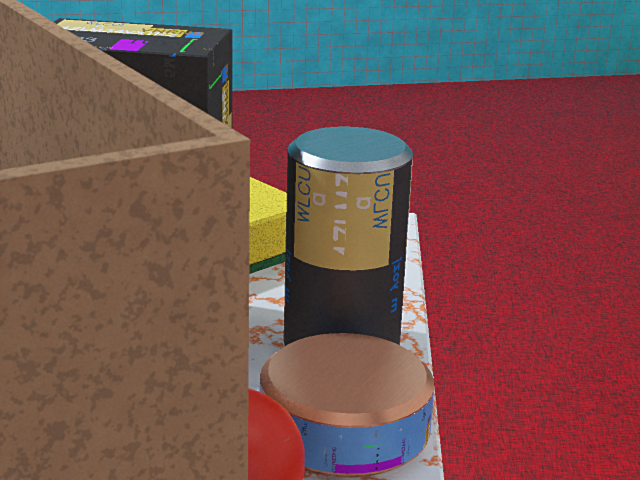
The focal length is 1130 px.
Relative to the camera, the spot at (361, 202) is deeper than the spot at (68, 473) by 28 cm.
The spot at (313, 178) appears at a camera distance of 57 cm.
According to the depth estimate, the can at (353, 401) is 52 cm from the camera.
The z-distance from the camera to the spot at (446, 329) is 205 cm.
